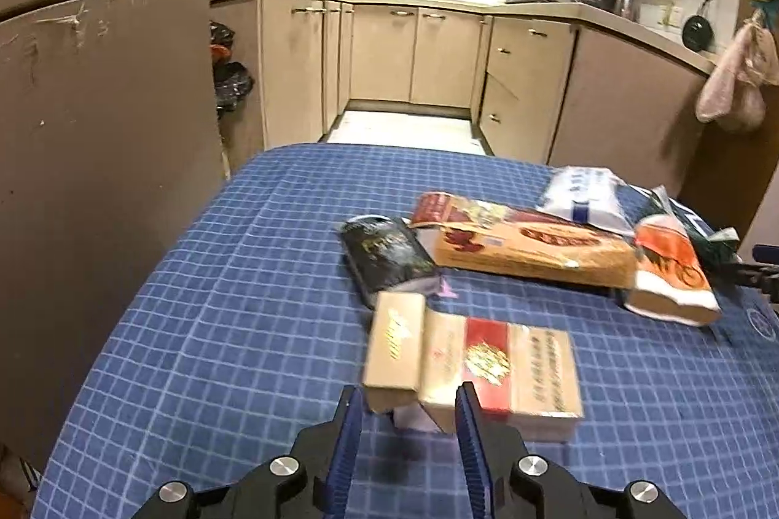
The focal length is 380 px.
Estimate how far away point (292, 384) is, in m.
0.183
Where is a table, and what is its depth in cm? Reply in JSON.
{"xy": [175, 344], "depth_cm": 19.2}
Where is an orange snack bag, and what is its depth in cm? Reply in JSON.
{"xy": [669, 275], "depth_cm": 23.8}
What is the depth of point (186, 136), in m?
0.454
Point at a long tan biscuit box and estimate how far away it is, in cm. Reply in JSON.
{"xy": [531, 244], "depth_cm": 25.1}
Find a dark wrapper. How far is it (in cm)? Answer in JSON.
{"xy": [387, 257], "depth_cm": 23.2}
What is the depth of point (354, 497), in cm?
14.3
